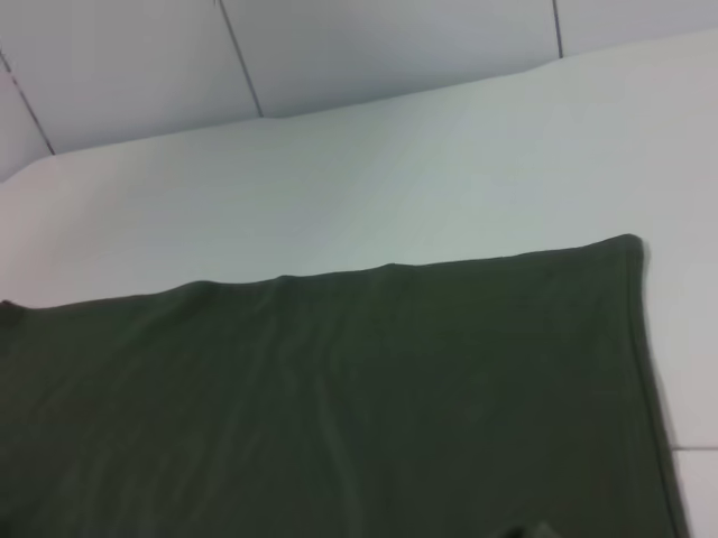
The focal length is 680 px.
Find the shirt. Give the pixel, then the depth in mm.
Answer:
(338, 402), 384 mm

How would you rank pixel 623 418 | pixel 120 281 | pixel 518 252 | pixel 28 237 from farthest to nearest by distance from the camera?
pixel 28 237
pixel 120 281
pixel 518 252
pixel 623 418

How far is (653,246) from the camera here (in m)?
0.438

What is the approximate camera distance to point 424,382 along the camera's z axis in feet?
1.244

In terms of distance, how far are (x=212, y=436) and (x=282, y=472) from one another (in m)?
0.060

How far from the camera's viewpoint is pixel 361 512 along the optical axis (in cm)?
31.3

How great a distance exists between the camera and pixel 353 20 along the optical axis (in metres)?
0.826

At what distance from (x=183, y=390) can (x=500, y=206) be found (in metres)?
0.277

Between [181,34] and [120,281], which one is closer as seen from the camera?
[120,281]

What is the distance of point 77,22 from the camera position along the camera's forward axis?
3.048ft

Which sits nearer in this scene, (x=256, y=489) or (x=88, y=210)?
(x=256, y=489)

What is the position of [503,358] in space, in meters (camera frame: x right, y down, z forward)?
(0.077, 0.048, 0.380)

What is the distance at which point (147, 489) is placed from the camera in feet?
1.200

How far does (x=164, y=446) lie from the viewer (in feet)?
1.288

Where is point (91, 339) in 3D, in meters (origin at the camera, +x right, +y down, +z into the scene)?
(-0.210, 0.051, 0.526)

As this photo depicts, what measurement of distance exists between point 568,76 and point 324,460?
1.860ft

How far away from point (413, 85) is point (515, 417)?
596 mm

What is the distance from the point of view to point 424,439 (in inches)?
13.45
